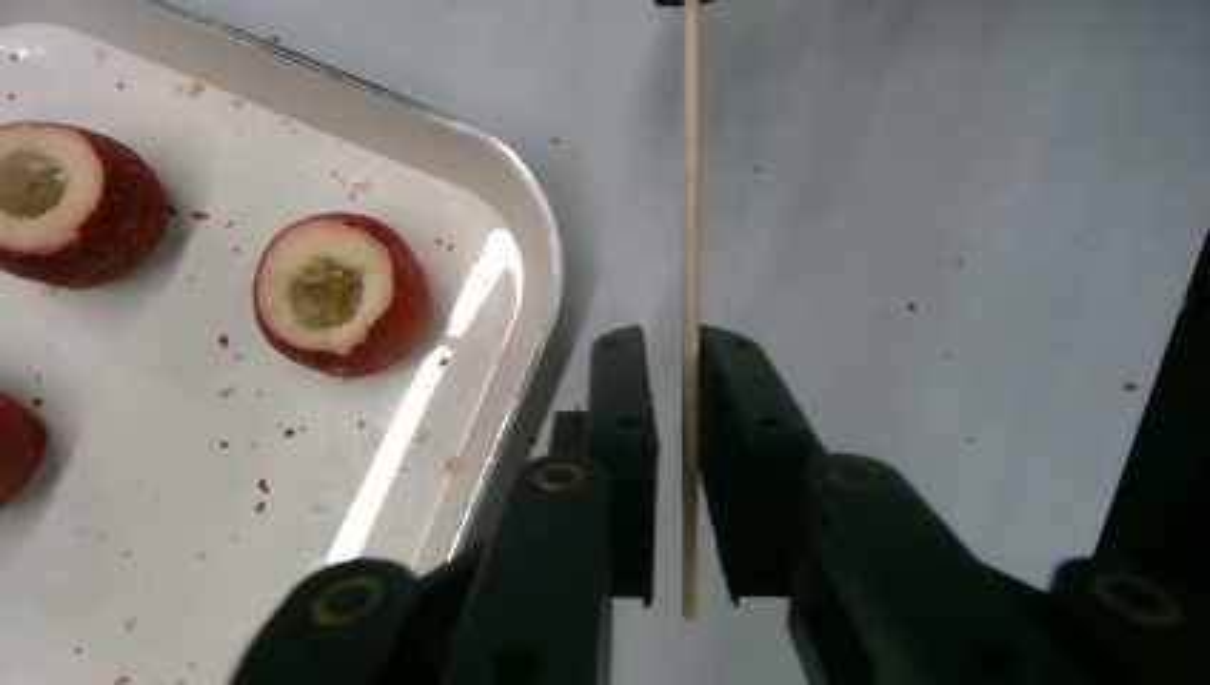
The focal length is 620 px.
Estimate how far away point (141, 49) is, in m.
0.13
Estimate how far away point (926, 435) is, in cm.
13.4
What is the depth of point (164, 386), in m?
0.13
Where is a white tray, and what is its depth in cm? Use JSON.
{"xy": [241, 469], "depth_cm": 12.7}
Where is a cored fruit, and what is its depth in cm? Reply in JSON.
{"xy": [341, 301], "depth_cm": 11.3}
